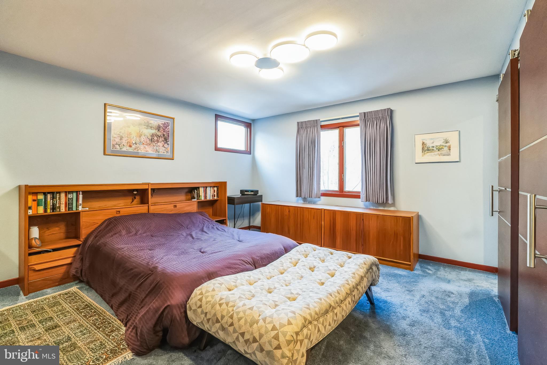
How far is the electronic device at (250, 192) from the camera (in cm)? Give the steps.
Opposite edges: (240, 192), (258, 192)
Actual size ≈ 38.6 cm
Size in pixels = 258 − 240 = 18 px
Focal length ≈ 240 px
Depth = focal length × actual size ÷ size in pixels = 240 × 38.6 ÷ 18 = 514.7 cm
